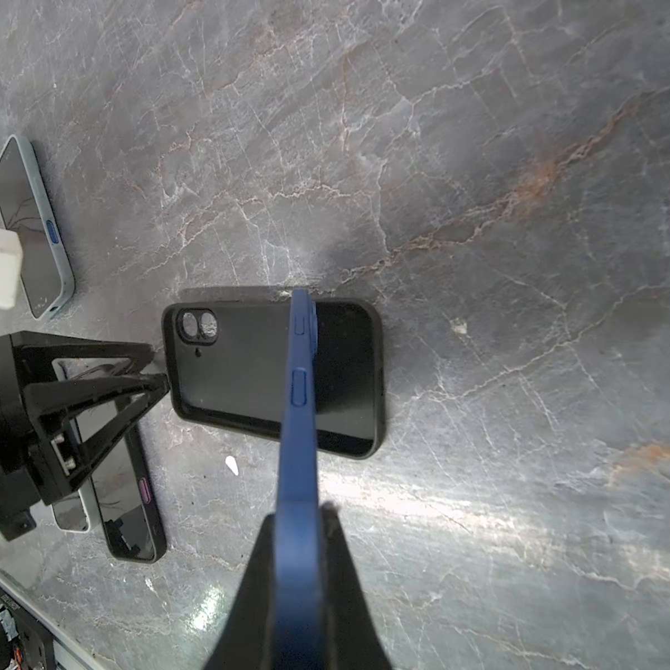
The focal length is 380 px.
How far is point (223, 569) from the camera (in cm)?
26.2
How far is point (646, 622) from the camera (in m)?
0.14
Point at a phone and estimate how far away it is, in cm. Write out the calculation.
Location: (25, 213)
Opposite edges: (5, 145), (58, 312)
Size in the image = √((58 - 5)² + (312 - 145)²) = 175 px
Actual size ≈ 15.5 cm
Distance = focal length × actual size / size in the image = 380 × 15.5 / 175 = 33.7 cm
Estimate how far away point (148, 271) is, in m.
0.27
